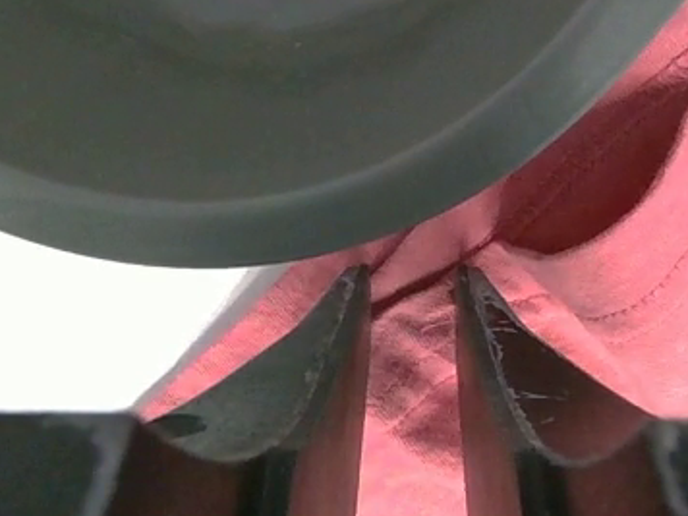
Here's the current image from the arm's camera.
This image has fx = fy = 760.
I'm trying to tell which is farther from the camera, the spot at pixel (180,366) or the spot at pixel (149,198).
The spot at pixel (180,366)
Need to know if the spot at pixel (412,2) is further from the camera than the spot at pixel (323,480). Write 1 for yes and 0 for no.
1
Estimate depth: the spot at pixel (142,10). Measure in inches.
Roughly 5.2 in
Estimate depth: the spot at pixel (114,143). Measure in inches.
Roughly 3.7 in
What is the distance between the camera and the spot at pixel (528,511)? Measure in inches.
Roughly 2.1 in
